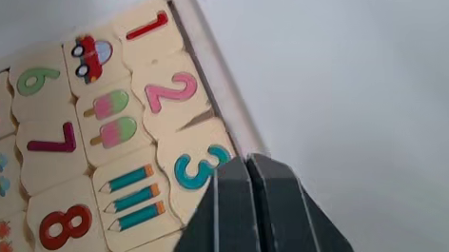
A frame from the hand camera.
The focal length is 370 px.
Give your best guess for how wide the tile located at (x=130, y=185) is. (Unit: centimeters) A rough figure will do. Leave out the unit. 3
What's the distance to the puzzle board from the camera position? (Unit: centimeters) A rough figure will do. Leave out the unit. 15
